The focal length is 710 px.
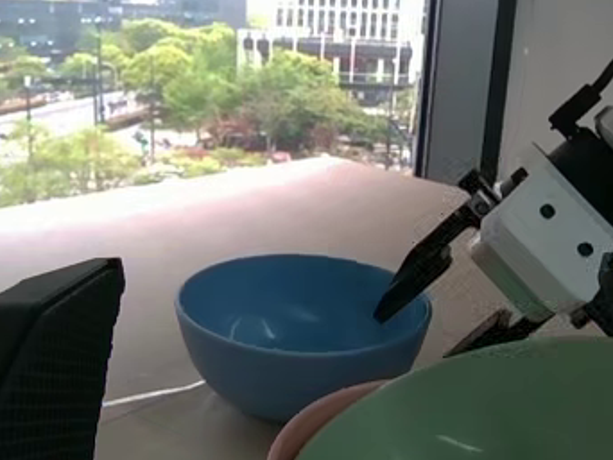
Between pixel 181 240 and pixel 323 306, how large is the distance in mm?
251

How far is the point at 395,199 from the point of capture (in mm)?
831

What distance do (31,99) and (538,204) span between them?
811 mm

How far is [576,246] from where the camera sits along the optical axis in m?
0.27

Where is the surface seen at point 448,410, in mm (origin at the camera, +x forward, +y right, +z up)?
(288, 58, -73)

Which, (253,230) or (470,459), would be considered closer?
(470,459)

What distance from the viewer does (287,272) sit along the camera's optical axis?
17.71 inches

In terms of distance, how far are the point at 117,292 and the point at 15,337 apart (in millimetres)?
31

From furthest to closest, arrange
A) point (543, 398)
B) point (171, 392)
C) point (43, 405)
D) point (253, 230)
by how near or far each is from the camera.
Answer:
point (253, 230)
point (171, 392)
point (543, 398)
point (43, 405)

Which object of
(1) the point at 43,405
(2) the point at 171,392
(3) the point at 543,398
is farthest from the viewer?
(2) the point at 171,392

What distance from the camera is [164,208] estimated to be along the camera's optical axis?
772mm

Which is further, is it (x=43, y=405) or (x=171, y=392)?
(x=171, y=392)

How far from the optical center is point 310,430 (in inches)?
11.12

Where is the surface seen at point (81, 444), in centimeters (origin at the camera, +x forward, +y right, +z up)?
(8.5, -2.7, -2.6)

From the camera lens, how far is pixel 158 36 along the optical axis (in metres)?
1.03

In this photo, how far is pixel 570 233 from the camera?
27.2 cm

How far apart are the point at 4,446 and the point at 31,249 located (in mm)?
600

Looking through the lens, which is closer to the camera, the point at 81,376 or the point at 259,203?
the point at 81,376

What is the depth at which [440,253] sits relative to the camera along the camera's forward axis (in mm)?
361

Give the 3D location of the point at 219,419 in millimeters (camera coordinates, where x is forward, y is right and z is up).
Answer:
(379, -46, -101)

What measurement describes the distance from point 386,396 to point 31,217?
1.799 feet

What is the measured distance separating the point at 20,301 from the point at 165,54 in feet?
3.35

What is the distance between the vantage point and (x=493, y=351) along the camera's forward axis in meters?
0.28
